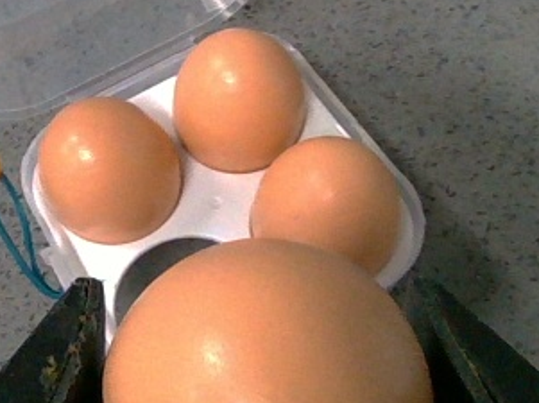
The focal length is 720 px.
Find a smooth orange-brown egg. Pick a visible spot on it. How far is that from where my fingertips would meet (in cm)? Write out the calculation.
Where the fingertips would meet: at (236, 303), depth ≈ 10.0 cm
Smooth orange-brown egg: at (110, 162), depth ≈ 20.1 cm
Forward = object depth - fingertip depth = 20.1 - 10.0 = 10.1 cm
Right of the fingertips ≈ -2.8 cm
Down from the fingertips ≈ -1.7 cm
Straight-line distance = sqrt(forward^2 + right^2 + down^2) = sqrt(10.1^2 + (-2.8)^2 + (-1.7)^2) = 10.6 cm
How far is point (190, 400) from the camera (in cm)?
7.3
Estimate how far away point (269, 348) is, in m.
0.074
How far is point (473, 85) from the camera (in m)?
0.273
